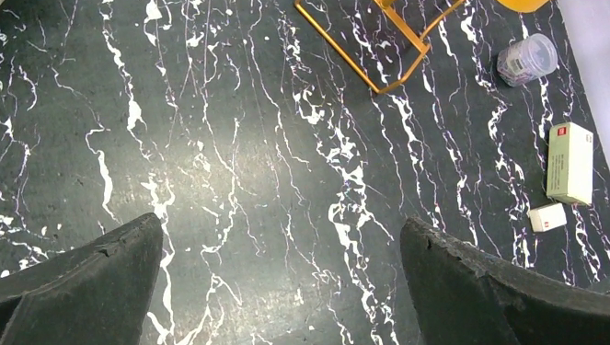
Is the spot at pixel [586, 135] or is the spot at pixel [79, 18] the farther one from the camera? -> the spot at pixel [586, 135]
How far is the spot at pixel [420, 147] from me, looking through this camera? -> 513 mm
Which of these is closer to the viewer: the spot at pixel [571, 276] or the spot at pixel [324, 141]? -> the spot at pixel [324, 141]
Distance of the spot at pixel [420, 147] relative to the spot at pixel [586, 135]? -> 292 mm
